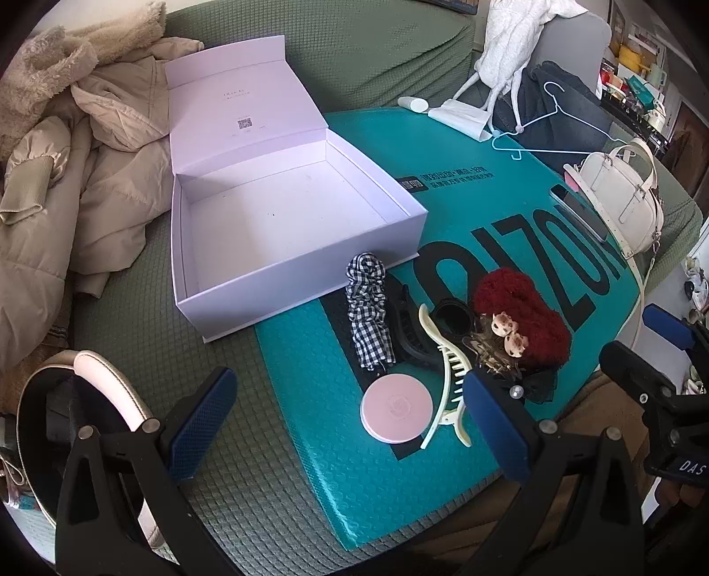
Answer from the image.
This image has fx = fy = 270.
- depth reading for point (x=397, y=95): 0.600 m
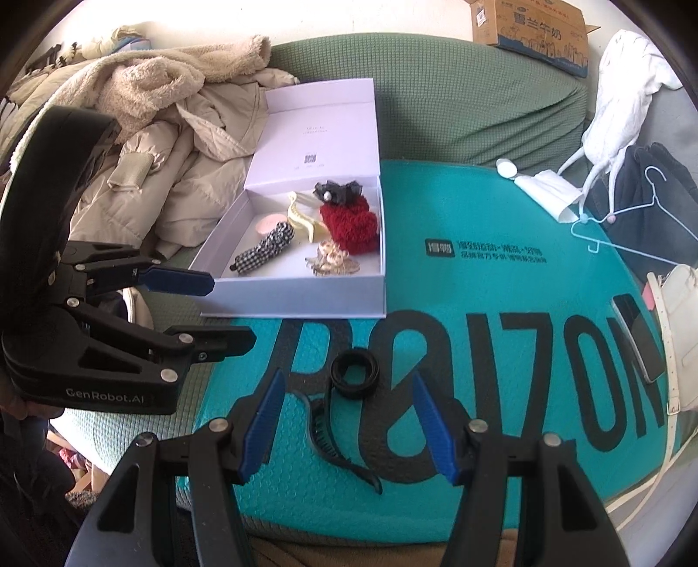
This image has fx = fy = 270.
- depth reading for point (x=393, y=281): 0.311 m
